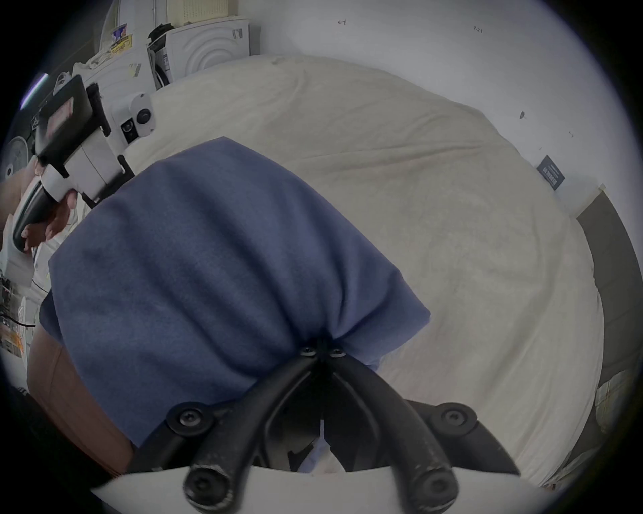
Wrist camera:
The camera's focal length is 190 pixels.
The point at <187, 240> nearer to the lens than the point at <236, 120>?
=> Yes.
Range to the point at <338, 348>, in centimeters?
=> 9.4
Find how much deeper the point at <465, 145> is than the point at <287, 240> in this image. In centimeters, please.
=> 11.8
